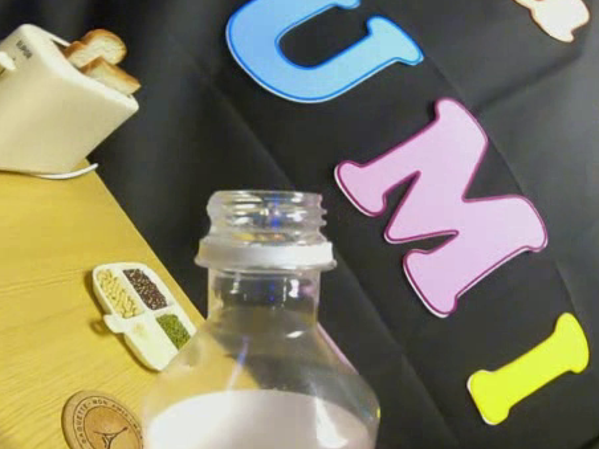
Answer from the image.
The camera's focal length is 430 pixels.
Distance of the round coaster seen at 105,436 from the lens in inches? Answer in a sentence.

The round coaster seen at 105,436 lies at roughly 10.8 inches from the camera.

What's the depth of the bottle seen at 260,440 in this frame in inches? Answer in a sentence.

The camera's distance to the bottle seen at 260,440 comes out to 3.1 inches.

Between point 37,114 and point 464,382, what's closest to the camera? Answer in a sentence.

Comparing how far point 37,114 and point 464,382 are from the camera, the nearer is point 37,114.

